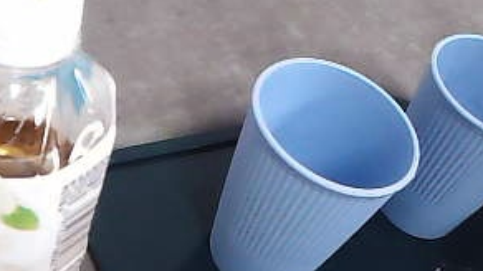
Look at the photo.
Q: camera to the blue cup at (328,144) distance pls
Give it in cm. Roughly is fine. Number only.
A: 39
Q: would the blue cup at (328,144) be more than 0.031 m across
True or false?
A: True.
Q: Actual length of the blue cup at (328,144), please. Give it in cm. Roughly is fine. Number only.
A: 12
